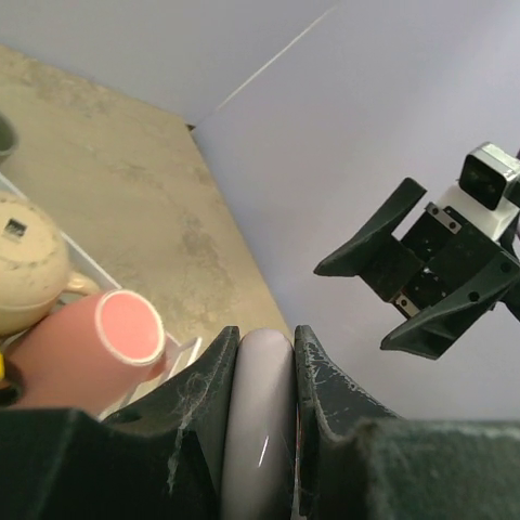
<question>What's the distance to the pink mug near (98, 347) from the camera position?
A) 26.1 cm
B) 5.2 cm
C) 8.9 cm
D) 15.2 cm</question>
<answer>A)</answer>
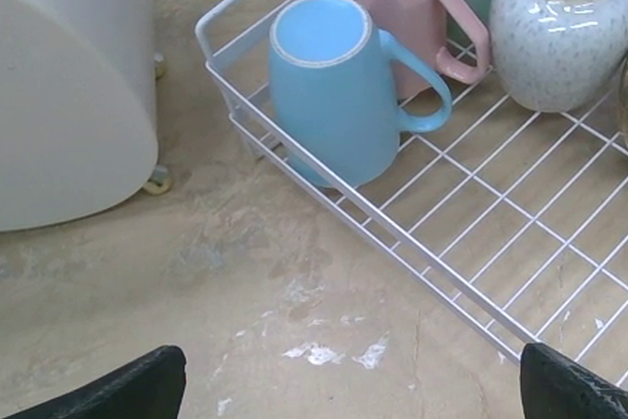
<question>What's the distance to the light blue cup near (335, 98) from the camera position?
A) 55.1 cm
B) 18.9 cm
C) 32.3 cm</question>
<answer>C)</answer>
